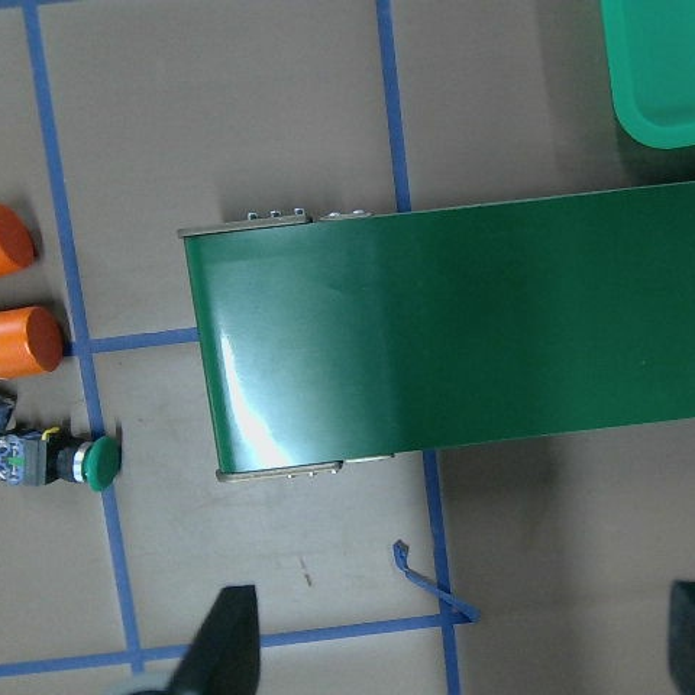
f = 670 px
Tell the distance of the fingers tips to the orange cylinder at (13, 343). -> 394 millimetres.
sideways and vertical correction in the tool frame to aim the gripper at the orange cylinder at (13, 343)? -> 274 millimetres to the left, 32 millimetres up.
